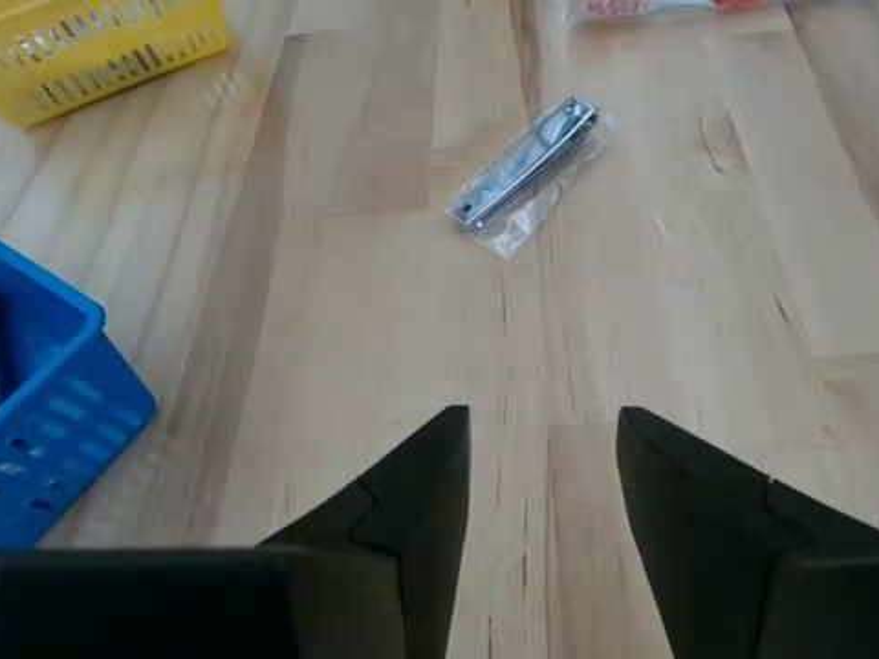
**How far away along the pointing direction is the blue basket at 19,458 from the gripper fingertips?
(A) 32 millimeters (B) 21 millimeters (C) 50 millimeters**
(C) 50 millimeters

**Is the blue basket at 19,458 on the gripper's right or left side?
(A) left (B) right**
(A) left

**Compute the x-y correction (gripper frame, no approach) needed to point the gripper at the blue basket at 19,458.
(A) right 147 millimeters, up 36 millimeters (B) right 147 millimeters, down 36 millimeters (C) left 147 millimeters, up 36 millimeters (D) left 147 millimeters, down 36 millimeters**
(D) left 147 millimeters, down 36 millimeters

